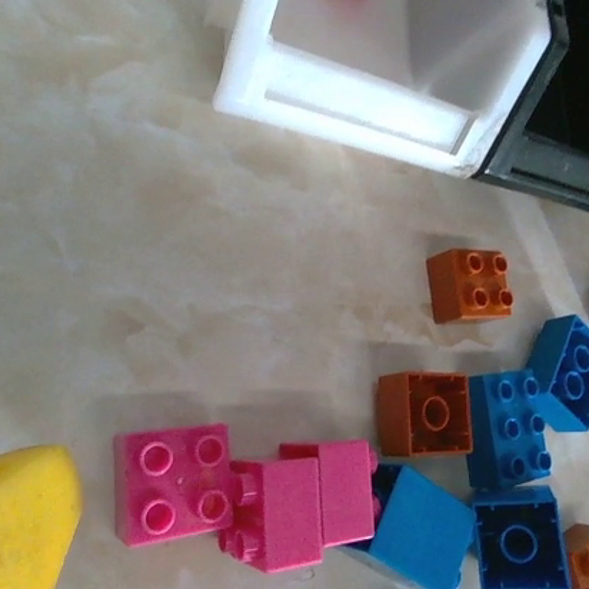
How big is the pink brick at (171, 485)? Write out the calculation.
Physical size ≈ 3.4 cm
Endpoints: (115, 490), (232, 480)
Apparent size = √((232 - 115)² + (490 - 480)²) = 117 px
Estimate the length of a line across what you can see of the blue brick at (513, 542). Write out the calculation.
Physical size ≈ 3.2 cm
Endpoints: (476, 546), (562, 537)
Apparent size = √((562 - 476)² + (546 - 537)²) = 86 px
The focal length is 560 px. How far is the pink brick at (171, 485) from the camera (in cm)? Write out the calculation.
Depth = focal length × physical size / apparent size = 560 × 3.4 / 117 = 16.3 cm
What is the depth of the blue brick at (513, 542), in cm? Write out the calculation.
Depth = focal length × physical size / apparent size = 560 × 3.2 / 86 = 20.8 cm
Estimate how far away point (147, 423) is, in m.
0.186
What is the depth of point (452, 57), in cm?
26.7
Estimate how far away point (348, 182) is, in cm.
25.5
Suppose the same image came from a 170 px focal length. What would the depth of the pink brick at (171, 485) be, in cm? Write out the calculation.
Depth = focal length × physical size / apparent size = 170 × 3.4 / 117 = 4.9 cm
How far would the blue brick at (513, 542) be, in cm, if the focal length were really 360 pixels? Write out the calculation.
Depth = focal length × physical size / apparent size = 360 × 3.2 / 86 = 13.4 cm
